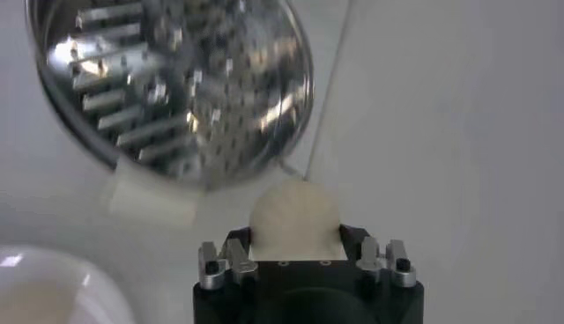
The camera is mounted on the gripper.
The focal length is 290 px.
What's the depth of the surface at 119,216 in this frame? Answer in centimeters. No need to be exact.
43
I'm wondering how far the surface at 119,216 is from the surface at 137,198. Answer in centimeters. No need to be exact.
20
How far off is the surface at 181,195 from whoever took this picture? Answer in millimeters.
292
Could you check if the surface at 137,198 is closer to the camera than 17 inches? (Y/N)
Y
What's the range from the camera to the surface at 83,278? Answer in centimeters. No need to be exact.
38
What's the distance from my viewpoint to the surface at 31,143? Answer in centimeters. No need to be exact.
38
